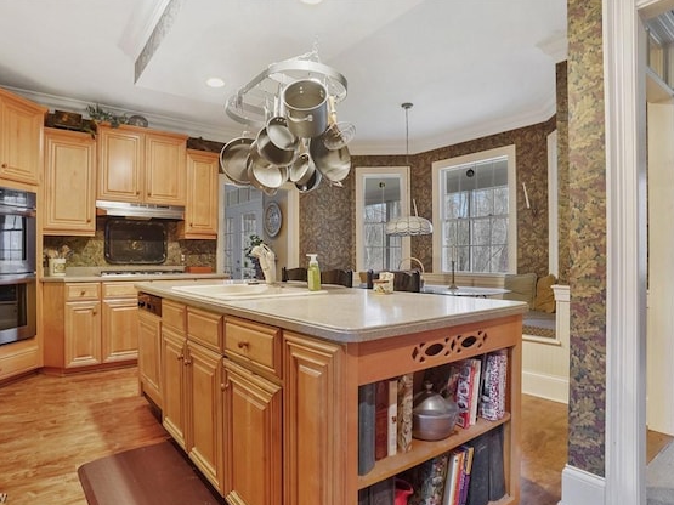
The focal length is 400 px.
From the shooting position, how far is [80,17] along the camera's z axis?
105 inches

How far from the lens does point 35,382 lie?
3.30 metres

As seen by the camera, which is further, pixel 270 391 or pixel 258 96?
pixel 258 96

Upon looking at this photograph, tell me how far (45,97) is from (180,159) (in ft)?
4.43

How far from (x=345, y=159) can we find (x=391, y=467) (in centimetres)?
149

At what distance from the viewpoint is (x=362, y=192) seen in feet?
19.0

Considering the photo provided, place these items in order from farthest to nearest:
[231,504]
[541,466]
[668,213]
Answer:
[668,213] > [541,466] > [231,504]

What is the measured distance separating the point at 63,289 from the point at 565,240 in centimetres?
415

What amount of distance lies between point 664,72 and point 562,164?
28.3 inches

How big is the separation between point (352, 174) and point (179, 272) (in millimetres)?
2740

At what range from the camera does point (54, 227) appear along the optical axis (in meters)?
3.63

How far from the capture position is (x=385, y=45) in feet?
10.0

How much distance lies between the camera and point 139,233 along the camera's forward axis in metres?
4.40

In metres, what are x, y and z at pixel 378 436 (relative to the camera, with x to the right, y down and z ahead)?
(0.14, 0.62, 1.34)

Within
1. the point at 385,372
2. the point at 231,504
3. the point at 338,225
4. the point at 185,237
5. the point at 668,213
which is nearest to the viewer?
the point at 385,372

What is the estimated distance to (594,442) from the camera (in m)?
1.73

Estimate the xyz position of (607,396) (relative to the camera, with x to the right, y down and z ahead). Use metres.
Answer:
(1.13, 0.60, 1.69)

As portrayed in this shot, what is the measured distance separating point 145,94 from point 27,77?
3.15 feet

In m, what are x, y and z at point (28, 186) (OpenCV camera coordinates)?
(-2.65, -0.57, 3.37)

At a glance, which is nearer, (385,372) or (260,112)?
(385,372)

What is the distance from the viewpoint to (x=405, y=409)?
1.40 metres

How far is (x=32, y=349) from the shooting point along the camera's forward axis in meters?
3.39

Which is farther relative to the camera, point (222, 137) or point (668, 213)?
point (222, 137)
